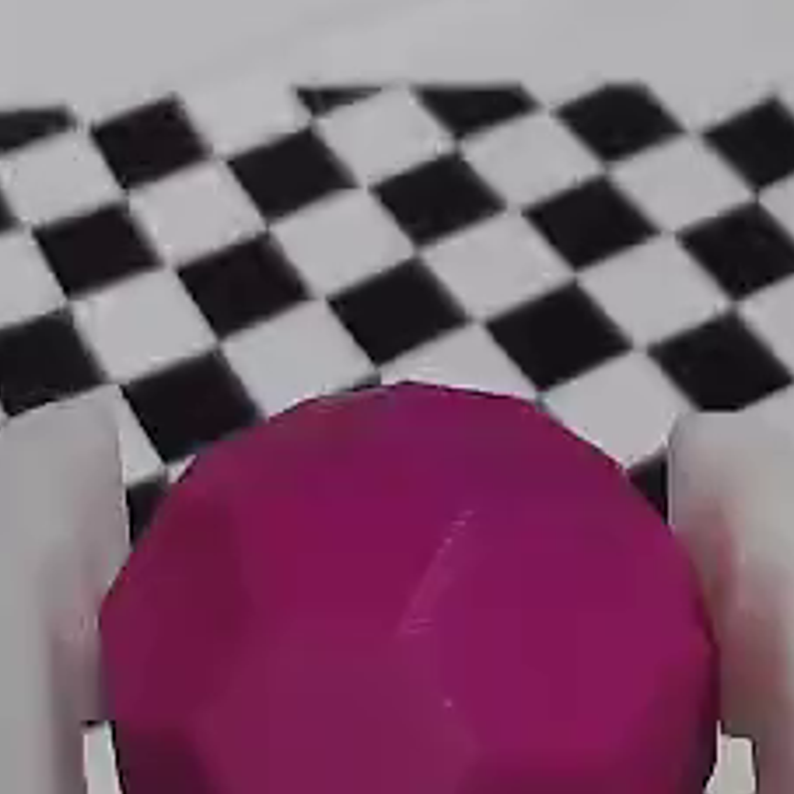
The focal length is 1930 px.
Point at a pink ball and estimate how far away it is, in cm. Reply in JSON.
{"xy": [410, 666], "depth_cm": 9.0}
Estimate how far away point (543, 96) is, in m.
0.37
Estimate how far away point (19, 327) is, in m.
0.33
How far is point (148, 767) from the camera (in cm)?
9.6
